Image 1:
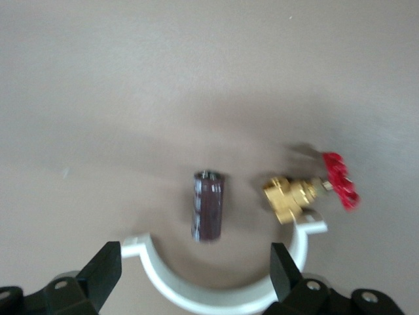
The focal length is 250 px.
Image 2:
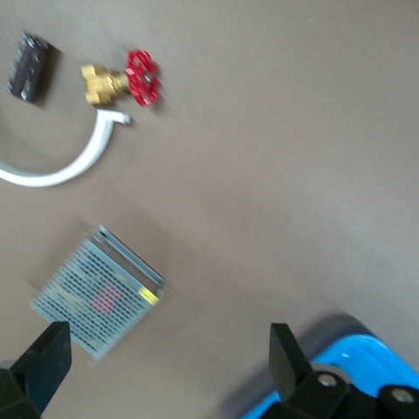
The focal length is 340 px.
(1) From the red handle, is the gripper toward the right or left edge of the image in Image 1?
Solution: Left.
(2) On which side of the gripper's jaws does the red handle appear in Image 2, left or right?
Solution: Left.
